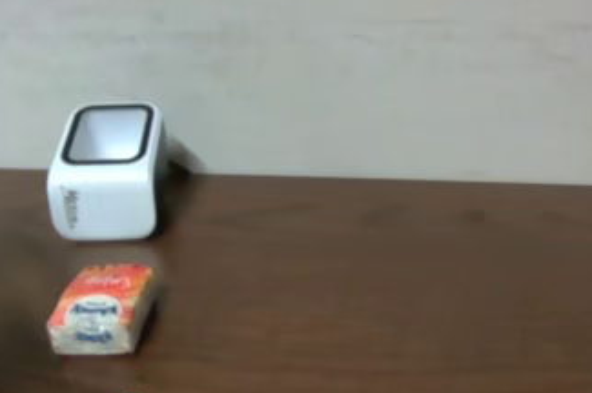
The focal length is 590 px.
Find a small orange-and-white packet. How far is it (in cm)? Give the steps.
Position in the image: (110, 295)
Edge pixels: (55, 309), (150, 309)
Apparent size = 150 − 55 = 95 px
Actual size ≈ 5.6 cm
Depth = focal length × actual size ÷ apparent size = 590 × 5.6 ÷ 95 = 34.8 cm
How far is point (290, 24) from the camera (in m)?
0.54
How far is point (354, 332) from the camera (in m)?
0.39
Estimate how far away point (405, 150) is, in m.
0.59
